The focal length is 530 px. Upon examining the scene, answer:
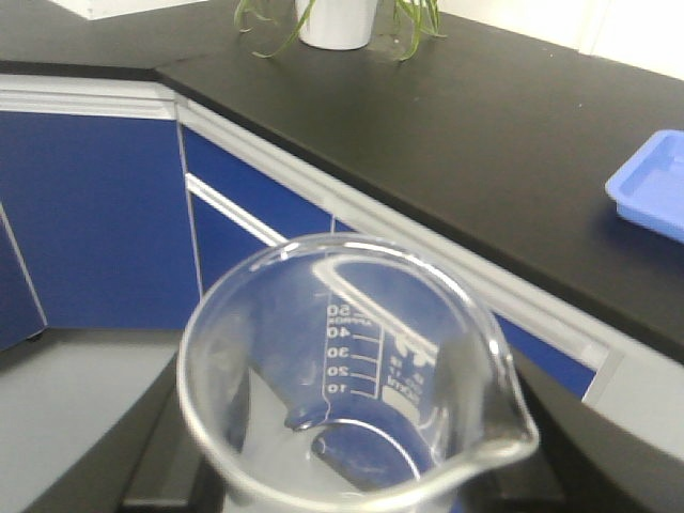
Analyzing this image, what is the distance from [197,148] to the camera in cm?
96.0

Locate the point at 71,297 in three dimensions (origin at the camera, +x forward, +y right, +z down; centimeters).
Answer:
(122.0, -62.2, 12.9)

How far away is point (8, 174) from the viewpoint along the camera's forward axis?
3.334 feet

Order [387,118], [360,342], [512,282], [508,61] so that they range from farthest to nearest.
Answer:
[508,61] → [387,118] → [512,282] → [360,342]

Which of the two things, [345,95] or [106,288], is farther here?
[106,288]

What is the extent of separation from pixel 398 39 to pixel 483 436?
3.642 ft

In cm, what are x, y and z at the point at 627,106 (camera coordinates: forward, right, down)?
(90.0, 47.6, -22.7)

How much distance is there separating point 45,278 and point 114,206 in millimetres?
275

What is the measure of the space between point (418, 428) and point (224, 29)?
109.6 cm

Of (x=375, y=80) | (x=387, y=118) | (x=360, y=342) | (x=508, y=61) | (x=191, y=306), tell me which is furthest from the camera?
(x=191, y=306)

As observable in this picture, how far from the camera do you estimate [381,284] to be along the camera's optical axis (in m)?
0.108

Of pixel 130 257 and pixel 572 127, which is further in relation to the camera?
pixel 130 257

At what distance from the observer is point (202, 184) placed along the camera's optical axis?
3.299 feet

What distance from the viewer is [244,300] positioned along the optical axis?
0.362ft

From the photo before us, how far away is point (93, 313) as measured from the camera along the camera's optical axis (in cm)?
125.4

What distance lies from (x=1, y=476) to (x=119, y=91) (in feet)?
2.640

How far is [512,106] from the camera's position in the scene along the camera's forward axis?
0.869m

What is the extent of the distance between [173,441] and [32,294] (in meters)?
1.319

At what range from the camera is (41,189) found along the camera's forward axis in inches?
40.88

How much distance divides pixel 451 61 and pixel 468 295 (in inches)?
38.94

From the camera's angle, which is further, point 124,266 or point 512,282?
point 124,266

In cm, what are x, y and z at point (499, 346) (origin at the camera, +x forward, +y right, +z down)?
(10.9, 3.2, 2.2)

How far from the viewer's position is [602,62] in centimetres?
105.5
